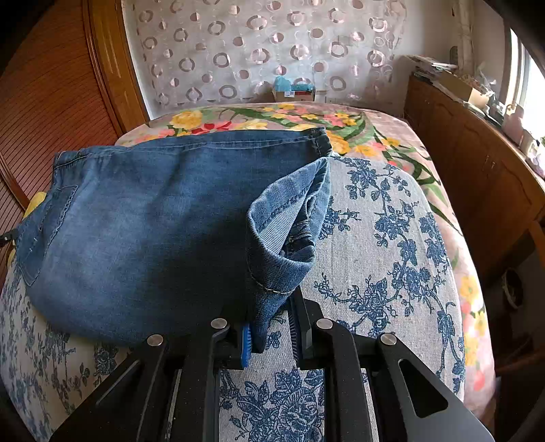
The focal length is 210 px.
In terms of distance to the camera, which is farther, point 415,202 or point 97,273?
point 415,202

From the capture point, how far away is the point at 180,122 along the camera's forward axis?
3.054 ft

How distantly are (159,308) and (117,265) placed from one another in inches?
2.42

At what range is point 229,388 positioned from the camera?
0.112 meters

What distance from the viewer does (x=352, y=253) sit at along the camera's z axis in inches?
6.62

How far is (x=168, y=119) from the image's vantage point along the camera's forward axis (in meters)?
0.958

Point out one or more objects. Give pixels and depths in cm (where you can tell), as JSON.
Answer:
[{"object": "patterned curtain", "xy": [266, 51], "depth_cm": 121.1}, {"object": "blue-flowered cover", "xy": [392, 255], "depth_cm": 16.4}, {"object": "jeans", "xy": [153, 221], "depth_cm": 18.0}, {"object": "wooden cabinet", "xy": [477, 163]}]

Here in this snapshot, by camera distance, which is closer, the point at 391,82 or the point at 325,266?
the point at 325,266

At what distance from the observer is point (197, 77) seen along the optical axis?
4.543 ft

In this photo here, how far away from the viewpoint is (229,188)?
20.4 cm

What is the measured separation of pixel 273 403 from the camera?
10.6 centimetres

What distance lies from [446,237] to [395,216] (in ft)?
1.267

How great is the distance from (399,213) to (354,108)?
3.604ft

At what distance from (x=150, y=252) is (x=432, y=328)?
24.1cm

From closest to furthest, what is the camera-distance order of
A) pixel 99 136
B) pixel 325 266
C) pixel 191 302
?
pixel 191 302 → pixel 325 266 → pixel 99 136

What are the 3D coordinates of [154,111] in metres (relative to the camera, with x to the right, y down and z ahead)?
(-1.148, -1.203, 1.625)

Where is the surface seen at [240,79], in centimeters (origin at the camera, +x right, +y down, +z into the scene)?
(-25.4, -126.6, 141.3)

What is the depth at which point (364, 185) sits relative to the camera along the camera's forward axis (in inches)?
8.49
